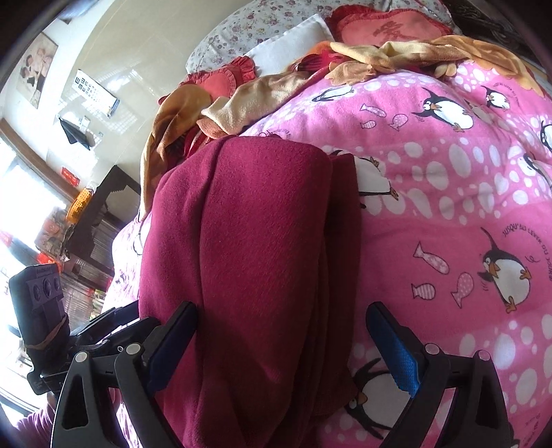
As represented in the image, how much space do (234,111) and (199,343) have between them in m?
0.288

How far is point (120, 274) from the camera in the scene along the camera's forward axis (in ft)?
1.251

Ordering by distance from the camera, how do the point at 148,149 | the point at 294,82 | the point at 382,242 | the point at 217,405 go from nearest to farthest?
1. the point at 217,405
2. the point at 382,242
3. the point at 294,82
4. the point at 148,149

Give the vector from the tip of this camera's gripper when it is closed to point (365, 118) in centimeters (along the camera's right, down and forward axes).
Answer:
(7.4, -14.5, 1.9)

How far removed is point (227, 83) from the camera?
51.3cm

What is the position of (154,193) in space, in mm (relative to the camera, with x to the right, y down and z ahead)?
(-229, -96, 338)

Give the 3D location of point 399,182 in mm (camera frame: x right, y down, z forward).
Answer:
(81, -42, 121)

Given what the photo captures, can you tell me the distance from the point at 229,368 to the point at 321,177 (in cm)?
10.0

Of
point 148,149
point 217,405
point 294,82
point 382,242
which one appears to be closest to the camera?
point 217,405

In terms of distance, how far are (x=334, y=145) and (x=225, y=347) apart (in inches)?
6.03

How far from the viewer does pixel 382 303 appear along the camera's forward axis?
0.332 ft

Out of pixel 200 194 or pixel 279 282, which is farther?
pixel 200 194

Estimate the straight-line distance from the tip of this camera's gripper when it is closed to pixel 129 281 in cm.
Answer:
36.7

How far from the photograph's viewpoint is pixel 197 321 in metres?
0.105

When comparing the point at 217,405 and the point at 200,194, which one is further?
the point at 200,194

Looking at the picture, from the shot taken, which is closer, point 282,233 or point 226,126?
point 282,233

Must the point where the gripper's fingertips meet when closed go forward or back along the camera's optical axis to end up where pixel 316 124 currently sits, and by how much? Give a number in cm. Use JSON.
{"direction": "forward", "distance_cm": 4.1}

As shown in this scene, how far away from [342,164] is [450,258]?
87 mm

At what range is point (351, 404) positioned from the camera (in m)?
0.093

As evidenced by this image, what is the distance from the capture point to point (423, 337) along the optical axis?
0.085 metres

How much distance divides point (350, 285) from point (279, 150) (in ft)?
0.256

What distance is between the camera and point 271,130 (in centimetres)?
21.1

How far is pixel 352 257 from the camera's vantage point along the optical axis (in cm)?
10.9

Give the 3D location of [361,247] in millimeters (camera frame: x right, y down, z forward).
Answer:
(47, 1, 113)

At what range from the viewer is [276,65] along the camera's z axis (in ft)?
1.523

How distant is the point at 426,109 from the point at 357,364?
0.650ft

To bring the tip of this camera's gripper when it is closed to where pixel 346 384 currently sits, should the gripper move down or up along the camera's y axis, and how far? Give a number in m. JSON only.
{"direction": "down", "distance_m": 0.041}
